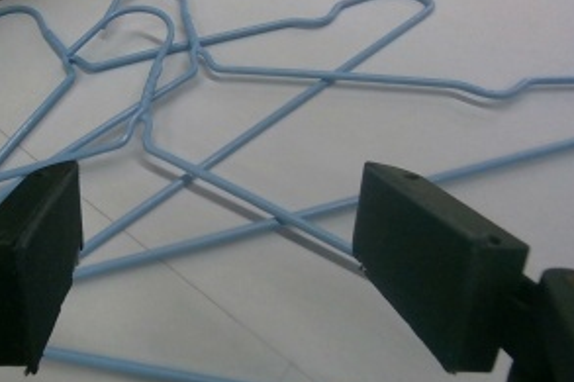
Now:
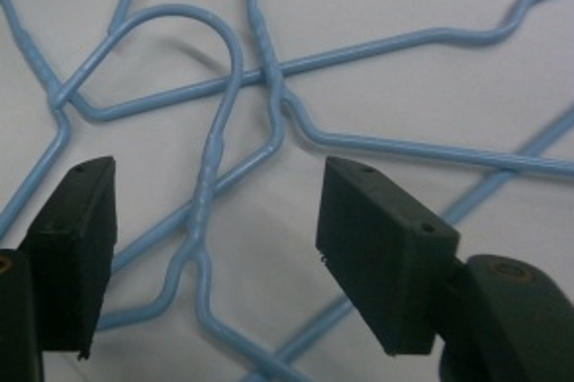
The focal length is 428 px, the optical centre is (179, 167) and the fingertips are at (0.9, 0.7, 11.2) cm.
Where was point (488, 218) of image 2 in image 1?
[314, 104]
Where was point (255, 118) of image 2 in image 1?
[183, 65]
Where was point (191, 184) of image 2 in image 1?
[140, 95]
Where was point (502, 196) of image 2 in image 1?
[322, 95]
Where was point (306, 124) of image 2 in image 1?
[212, 64]
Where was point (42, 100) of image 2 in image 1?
[58, 64]
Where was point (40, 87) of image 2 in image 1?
[57, 57]
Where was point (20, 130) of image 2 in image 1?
[43, 79]
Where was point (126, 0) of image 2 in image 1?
[111, 12]
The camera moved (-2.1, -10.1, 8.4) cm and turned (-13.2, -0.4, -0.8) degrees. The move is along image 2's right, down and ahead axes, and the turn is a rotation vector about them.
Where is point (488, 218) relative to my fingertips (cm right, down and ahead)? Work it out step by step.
In image 1: (314, 104)
Lens distortion: small
Corrected for the turn = (314, 104) rotated by (13.2, 0.4, 0.8) degrees = (328, 0)
Disparity in y = 0 - 218 = -218 px
Pixels from centre = 0 - 167 = -167 px
Depth = (focal length * move down - pixels from centre * move ahead) / disparity = (428 * (-10.1) - (-167) * 8.4) / (-218) = (-4322.8 - (-1402.8)) / (-218) = -2920 / (-218) = 13.4 cm
Right of the camera = (x - centre x) * depth / focal length = (488 - 179) * 13.4 / 428 = 9.7 cm
Down from the camera = (y - centre y) * depth / focal length = (218 - 167) * 13.4 / 428 = 1.6 cm
From the fingertips = (right, down, depth) - fingertips = (9.7, 1.6, 13.4) - (0.9, 0.7, 11.2) = (8.8, 0.9, 2.2) cm
Between the fingers? no
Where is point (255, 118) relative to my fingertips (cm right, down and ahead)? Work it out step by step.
In image 1: (183, 65)
Lens distortion: small
Corrected for the turn = (183, 65) rotated by (13.2, 0.4, 0.8) degrees = (189, -47)
Disparity in y = -47 - 118 = -165 px
Pixels from centre = -47 - 167 = -214 px
Depth = (focal length * move down - pixels from centre * move ahead) / disparity = (428 * (-10.1) - (-214) * 8.4) / (-165) = (-4322.8 - (-1797.6)) / (-165) = -2525.2 / (-165) = 15.3 cm
Right of the camera = (x - centre x) * depth / focal length = (255 - 179) * 15.3 / 428 = 2.7 cm
Down from the camera = (y - centre y) * depth / focal length = (118 - 167) * 15.3 / 428 = -1.8 cm
From the fingertips = (right, down, depth) - fingertips = (2.7, -1.8, 15.3) - (0.9, 0.7, 11.2) = (1.8, -2.5, 4.1) cm
Between the fingers? no
